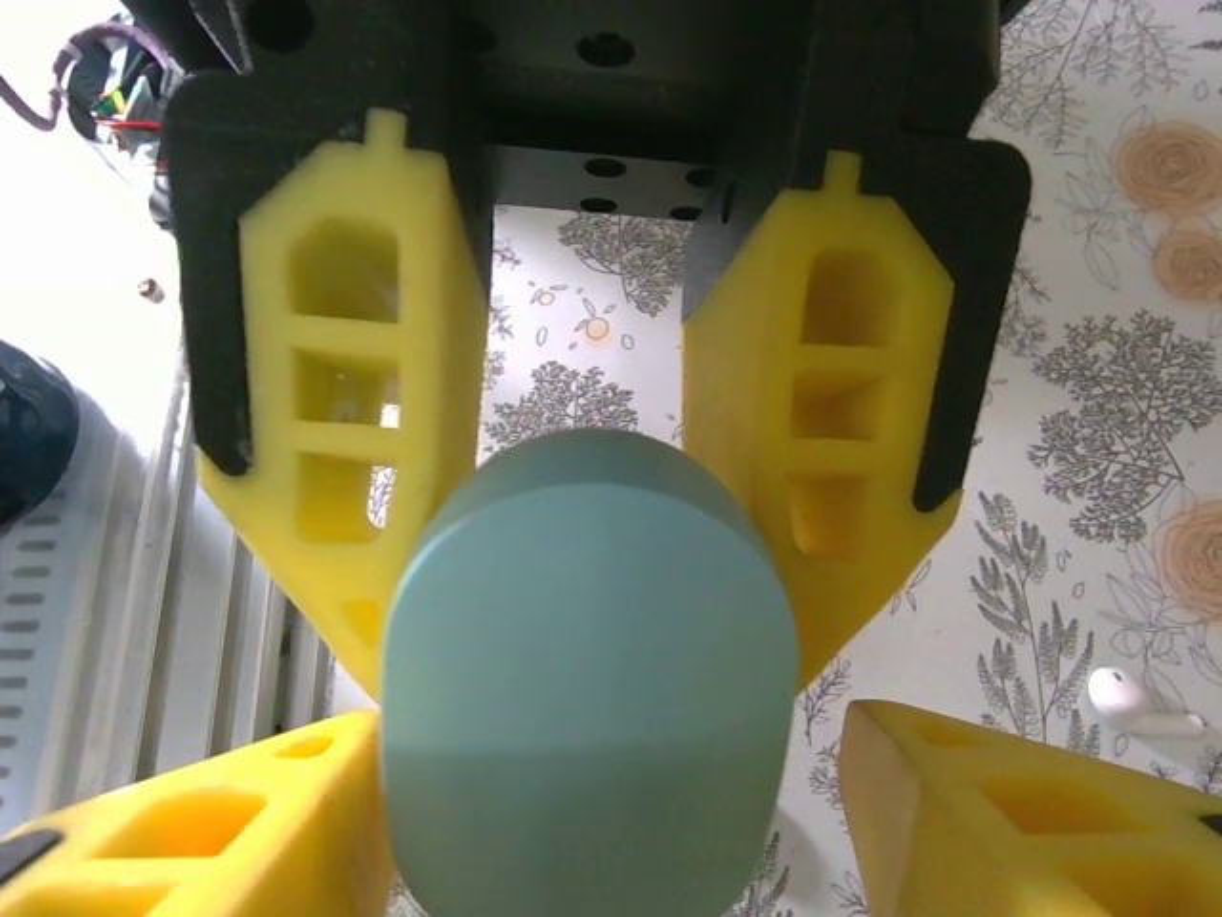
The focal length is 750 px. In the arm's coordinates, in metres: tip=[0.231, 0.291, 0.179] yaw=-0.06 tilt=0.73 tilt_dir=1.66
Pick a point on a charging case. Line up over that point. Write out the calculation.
Charging case: pixel (583, 746)
Spot straight below the gripper: (626, 742)
Gap right in the image ≈ 0.000 m
Gap up in the image ≈ 0.001 m
Image right, in the arm's axes = (cos(yaw), sin(yaw)) = (cos(-0.06), sin(-0.06)) = (0.998, -0.060)
Image up, in the arm's axes = (-sin(yaw), cos(yaw)) = (0.060, 0.998)
Move = gap right * image right + gap up * image up = 0.000 * (0.998, -0.060) + 0.001 * (0.060, 0.998) = (0.000, 0.001) m
Target = tip + move = (0.231, 0.291) + (0.000, 0.001) = (0.231, 0.292) m
Distance to move = sqrt(0.000^2 + 0.001^2) = 0.001 m
Already lined up (within 0.02 m)? 0.001 < 0.02, so yes
